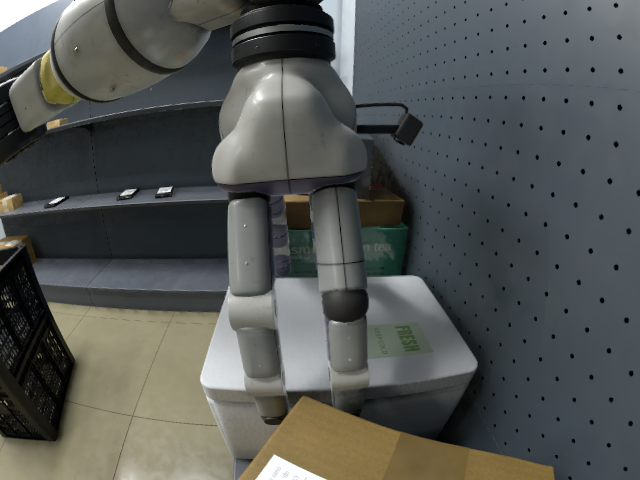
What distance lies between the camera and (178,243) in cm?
167.0

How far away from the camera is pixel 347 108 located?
20.2cm

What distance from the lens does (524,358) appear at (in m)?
0.200

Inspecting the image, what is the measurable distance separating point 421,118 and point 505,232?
0.771 ft

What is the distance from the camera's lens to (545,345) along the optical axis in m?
0.178

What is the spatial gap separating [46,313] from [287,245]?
123.7cm

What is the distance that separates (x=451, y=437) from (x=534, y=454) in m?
0.155

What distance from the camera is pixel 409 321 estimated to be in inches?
12.21

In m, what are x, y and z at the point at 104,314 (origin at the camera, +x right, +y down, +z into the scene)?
(-1.247, 0.431, 1.332)

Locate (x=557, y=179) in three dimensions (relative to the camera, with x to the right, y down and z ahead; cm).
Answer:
(18.3, -4.7, 16.9)

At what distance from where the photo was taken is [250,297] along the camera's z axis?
17.3cm

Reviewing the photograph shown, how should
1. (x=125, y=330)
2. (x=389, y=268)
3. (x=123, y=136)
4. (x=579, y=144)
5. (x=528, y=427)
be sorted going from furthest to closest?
(x=123, y=136)
(x=125, y=330)
(x=389, y=268)
(x=528, y=427)
(x=579, y=144)

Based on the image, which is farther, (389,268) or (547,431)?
(389,268)

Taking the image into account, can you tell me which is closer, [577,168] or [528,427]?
[577,168]

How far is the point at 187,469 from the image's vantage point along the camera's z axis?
67.6 centimetres

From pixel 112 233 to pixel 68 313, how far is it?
1.974 feet

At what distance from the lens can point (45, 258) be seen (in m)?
1.548

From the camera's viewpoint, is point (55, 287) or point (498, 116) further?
point (55, 287)

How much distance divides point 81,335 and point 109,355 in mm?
283

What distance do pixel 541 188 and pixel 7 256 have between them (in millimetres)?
1542

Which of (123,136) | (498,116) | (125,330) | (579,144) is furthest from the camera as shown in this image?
(123,136)

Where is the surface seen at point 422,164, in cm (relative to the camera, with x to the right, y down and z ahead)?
(15.1, -11.2, 40.4)

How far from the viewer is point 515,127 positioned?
20.9 cm
